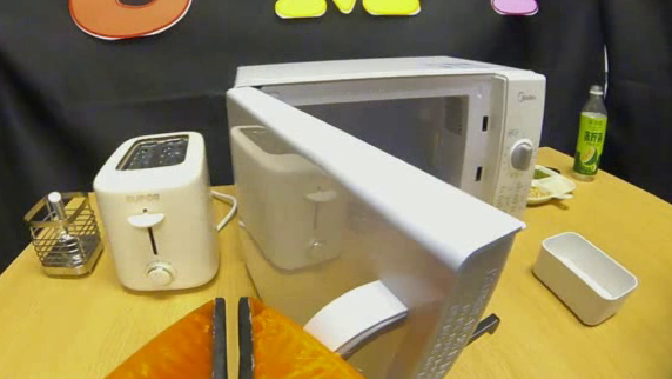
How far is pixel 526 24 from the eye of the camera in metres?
0.878

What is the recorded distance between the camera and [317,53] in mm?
762

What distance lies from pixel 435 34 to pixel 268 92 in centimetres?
65.6

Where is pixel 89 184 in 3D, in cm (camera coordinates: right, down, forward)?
(-52.6, 0.1, 68.6)

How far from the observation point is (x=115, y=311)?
34.7 centimetres

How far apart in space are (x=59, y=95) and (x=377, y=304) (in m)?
0.764

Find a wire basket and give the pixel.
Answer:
[62, 233]

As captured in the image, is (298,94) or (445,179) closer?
(298,94)

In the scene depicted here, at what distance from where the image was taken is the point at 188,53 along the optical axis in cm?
66.1

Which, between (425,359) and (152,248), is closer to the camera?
(425,359)

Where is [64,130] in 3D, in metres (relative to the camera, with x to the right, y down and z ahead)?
(-0.552, -0.126, 0.612)

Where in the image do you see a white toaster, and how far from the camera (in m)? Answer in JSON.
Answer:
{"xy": [156, 211], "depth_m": 0.343}

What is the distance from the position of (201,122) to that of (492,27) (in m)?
0.791

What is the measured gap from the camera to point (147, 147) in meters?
0.439

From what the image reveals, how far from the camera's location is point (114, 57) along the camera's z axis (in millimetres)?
602

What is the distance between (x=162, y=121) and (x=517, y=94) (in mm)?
642

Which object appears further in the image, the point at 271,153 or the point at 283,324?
the point at 271,153

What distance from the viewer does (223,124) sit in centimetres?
73.6

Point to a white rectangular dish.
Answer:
(584, 277)

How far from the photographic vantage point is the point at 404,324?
13.4 centimetres
